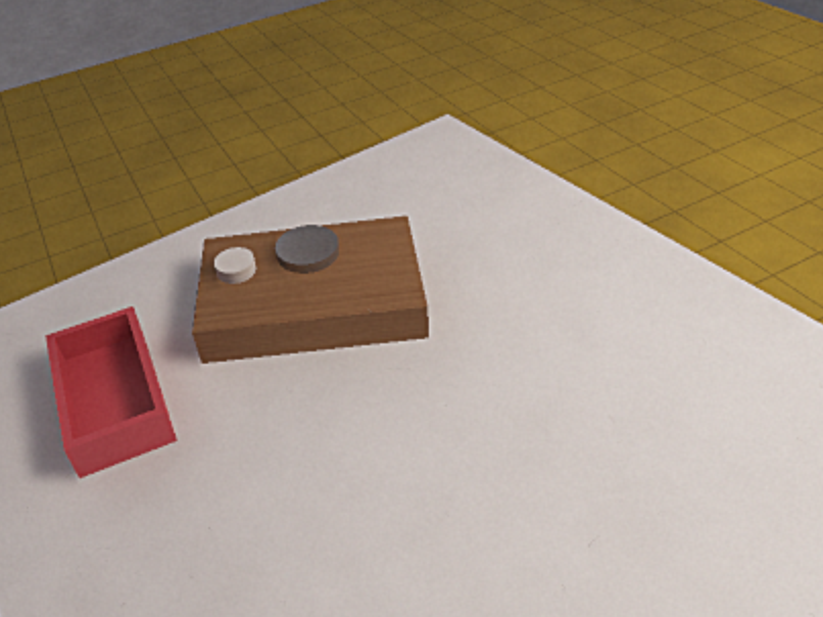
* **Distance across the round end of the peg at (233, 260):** 22 millimeters
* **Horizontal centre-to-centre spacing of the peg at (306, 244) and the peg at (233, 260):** 41 millimeters
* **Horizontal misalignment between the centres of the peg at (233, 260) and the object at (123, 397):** 91 millimeters
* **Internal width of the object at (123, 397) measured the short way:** 39 millimeters
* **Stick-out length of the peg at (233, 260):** 8 millimeters
